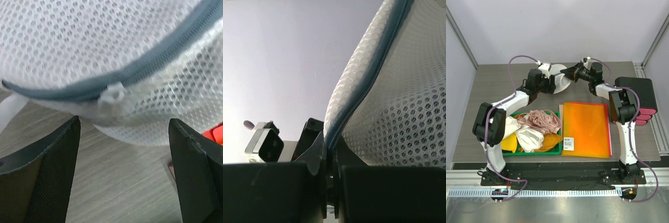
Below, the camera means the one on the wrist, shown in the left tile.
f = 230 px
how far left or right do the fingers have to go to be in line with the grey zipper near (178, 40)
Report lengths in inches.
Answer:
Should be 1.0 inches right.
